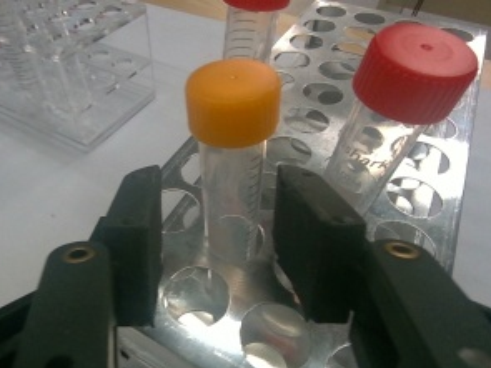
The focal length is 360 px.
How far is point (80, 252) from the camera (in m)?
0.07
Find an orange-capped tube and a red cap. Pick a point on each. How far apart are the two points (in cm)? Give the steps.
Orange-capped tube: at (233, 87), depth ≈ 6.4 cm
Red cap: at (416, 70), depth ≈ 6.8 cm
Offset in the image plane ≈ 3.5 cm
Depth offset = 6.8 - 6.4 = 0.4 cm
Straight-line distance = √(offset in the image plane² + depth offset²) = √(3.5² + 0.4²) = 3.5 cm
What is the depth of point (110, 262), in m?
0.07
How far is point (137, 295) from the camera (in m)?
0.08
